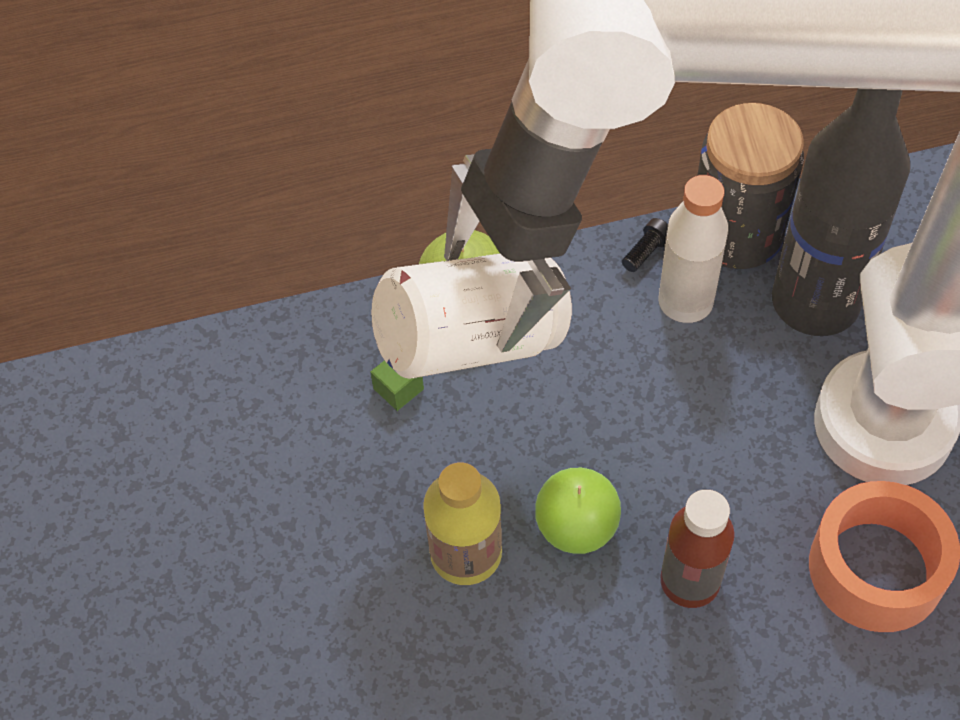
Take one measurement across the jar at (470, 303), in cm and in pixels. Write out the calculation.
Real size ≈ 7.5 cm
Endpoints: (463, 259), (480, 365)
Size in pixels = √((480 − 463)² + (365 − 259)²) = 107 px
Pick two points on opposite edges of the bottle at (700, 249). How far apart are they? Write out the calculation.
Real size ≈ 4.5 cm
Endpoints: (666, 243), (722, 253)
Size in pixels = √((722 − 666)² + (253 − 243)²) = 57 px
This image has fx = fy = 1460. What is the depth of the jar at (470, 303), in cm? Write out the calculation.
Depth = focal length × real size ÷ size in pixels = 1460 × 7.5 ÷ 107 = 102.3 cm
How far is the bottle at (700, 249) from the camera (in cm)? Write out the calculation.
Depth = focal length × real size ÷ size in pixels = 1460 × 4.5 ÷ 57 = 115.3 cm
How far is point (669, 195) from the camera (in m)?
2.243
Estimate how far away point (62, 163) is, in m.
2.309
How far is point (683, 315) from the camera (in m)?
1.227
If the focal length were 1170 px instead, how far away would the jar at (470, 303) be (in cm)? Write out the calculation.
Depth = focal length × real size ÷ size in pixels = 1170 × 7.5 ÷ 107 = 82.0 cm
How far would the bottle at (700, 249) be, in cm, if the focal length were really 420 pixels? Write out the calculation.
Depth = focal length × real size ÷ size in pixels = 420 × 4.5 ÷ 57 = 33.2 cm
